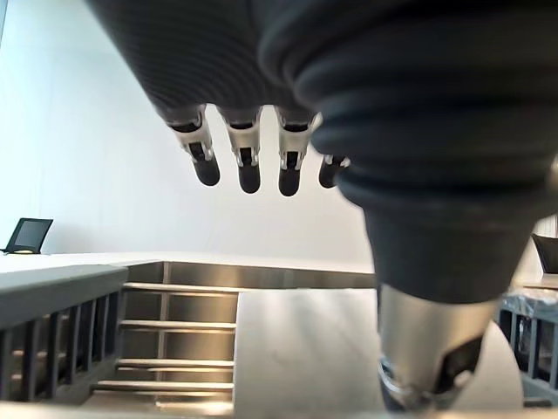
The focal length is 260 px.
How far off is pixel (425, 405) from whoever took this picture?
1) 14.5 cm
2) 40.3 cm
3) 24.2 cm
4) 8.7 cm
4) 8.7 cm
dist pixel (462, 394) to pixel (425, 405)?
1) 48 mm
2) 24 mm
1) 48 mm
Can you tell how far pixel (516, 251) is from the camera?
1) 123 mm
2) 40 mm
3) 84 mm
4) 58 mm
4) 58 mm
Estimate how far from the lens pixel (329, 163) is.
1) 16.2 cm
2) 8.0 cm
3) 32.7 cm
1) 16.2 cm
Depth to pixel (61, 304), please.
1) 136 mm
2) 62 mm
1) 136 mm
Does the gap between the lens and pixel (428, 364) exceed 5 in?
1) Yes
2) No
2) No
